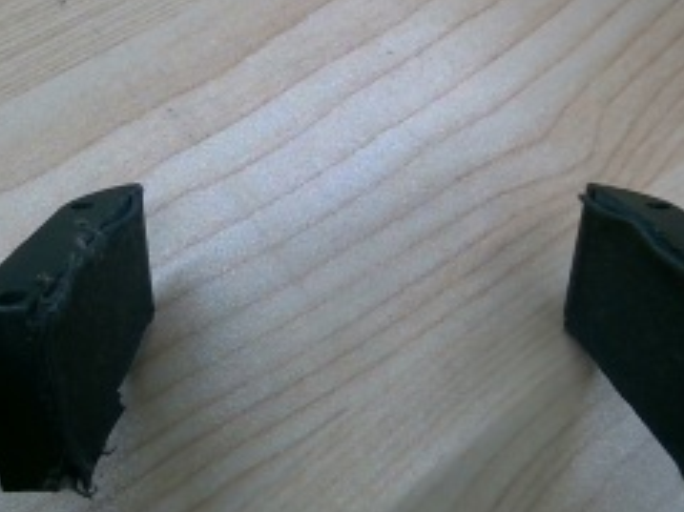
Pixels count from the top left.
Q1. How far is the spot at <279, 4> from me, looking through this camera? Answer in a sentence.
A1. Seen from the camera, the spot at <279, 4> lies at a depth of 13.0cm.

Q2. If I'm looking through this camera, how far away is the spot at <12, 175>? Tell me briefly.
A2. The camera depth at the spot at <12, 175> is 11.1cm.

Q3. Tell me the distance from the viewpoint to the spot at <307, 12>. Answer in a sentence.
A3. Seen from the camera, the spot at <307, 12> lies at a depth of 13.0cm.

